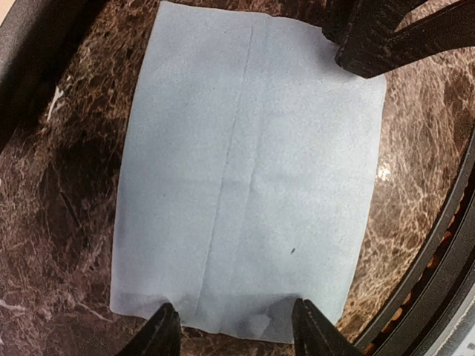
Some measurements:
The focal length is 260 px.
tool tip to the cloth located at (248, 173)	5.6 centimeters
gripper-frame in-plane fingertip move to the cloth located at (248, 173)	0.4 centimeters right / 5.1 centimeters up
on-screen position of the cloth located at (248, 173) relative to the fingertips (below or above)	above
